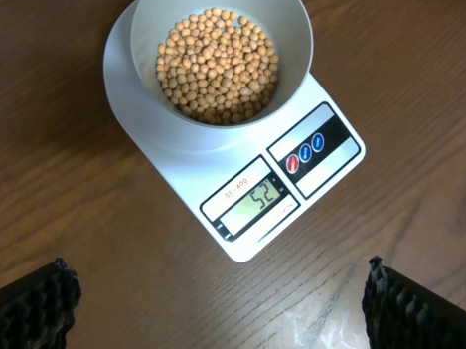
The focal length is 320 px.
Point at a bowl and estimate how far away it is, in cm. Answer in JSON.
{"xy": [273, 9], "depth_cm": 23.5}
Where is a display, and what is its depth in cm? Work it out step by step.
Location: (264, 194)
Edge pixels: (226, 228), (274, 186)
Size in the image = sqrt((274 - 226)^2 + (228 - 186)^2) = 64 px
Physical size: about 5.2 cm
Depth = focal length * physical size / size in the image = 320 * 5.2 / 64 = 26.0 cm
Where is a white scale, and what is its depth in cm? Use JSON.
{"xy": [248, 174], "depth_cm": 26.5}
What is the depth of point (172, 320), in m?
0.269
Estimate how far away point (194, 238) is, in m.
0.277
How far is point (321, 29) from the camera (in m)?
0.304
